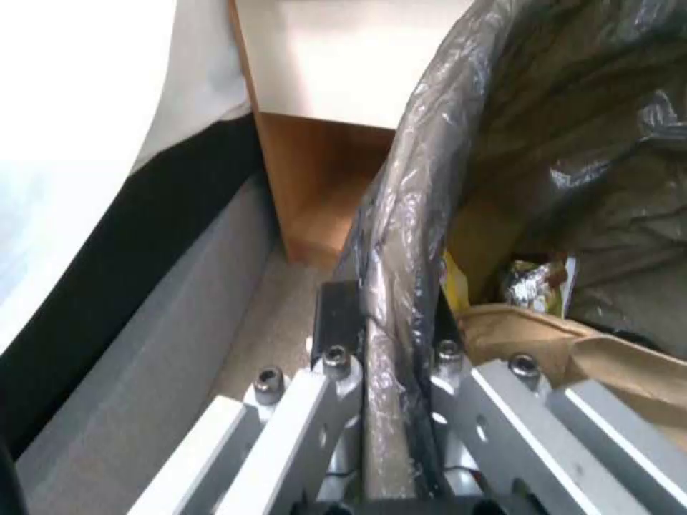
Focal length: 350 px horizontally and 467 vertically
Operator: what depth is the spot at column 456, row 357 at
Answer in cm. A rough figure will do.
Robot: about 10 cm
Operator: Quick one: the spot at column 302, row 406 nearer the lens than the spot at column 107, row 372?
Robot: yes
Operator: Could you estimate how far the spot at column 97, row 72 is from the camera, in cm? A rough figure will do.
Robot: about 33 cm
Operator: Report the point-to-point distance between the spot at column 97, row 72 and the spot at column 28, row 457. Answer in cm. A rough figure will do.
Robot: about 32 cm
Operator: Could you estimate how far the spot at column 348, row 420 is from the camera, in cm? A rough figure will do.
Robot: about 10 cm
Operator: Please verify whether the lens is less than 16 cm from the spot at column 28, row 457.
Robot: no
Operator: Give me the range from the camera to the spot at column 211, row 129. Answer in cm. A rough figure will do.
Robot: about 52 cm
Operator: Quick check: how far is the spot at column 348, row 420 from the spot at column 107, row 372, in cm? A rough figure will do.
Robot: about 47 cm
